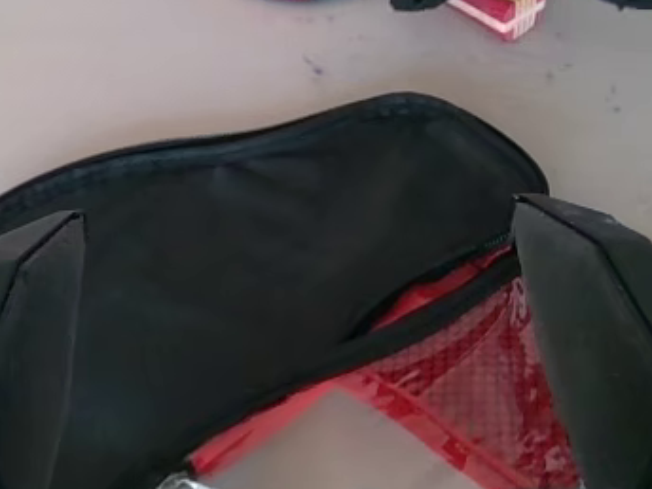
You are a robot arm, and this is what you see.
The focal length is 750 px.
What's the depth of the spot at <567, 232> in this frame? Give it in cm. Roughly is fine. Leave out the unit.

11

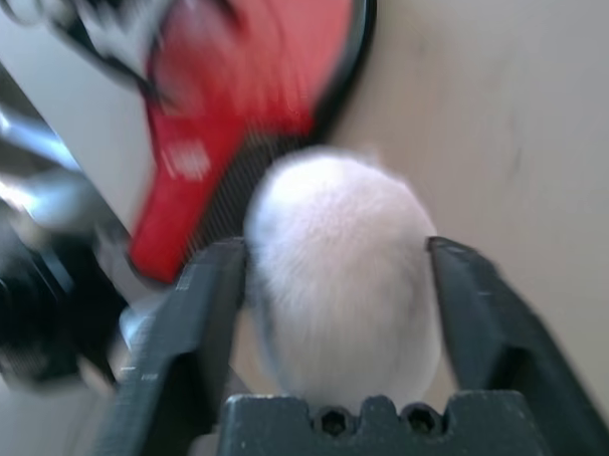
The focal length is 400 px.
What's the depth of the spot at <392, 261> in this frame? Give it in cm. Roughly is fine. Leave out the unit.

13

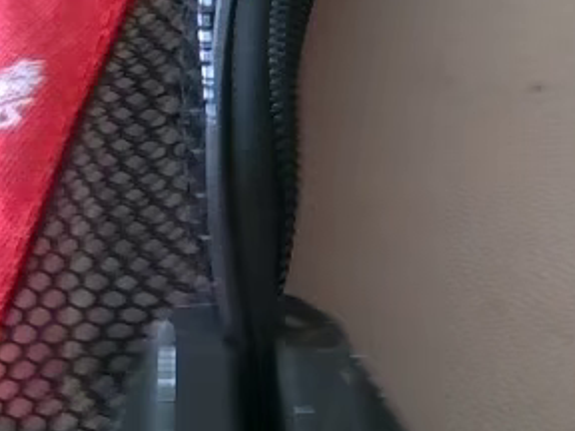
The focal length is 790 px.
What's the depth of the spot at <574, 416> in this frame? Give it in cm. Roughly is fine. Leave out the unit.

12

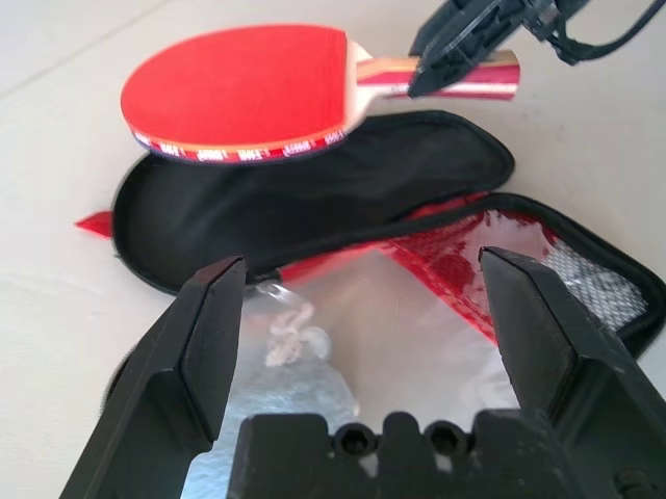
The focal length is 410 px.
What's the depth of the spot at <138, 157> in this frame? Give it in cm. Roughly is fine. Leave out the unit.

34

